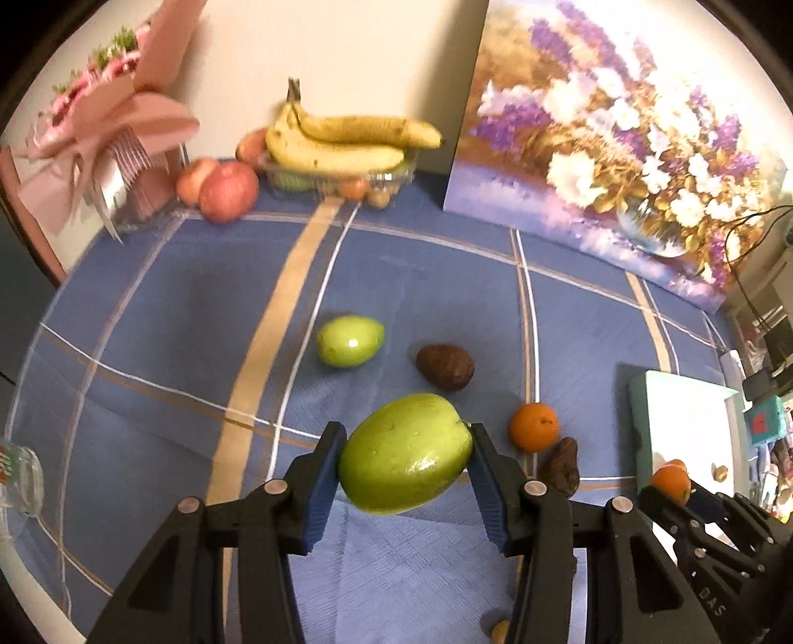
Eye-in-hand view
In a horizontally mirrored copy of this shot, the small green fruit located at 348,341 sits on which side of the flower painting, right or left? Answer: Right.
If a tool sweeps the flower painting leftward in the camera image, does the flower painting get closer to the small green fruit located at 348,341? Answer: Yes.
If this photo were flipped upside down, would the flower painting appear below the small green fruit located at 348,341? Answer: Yes.
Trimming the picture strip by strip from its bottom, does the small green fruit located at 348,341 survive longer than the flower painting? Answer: No.
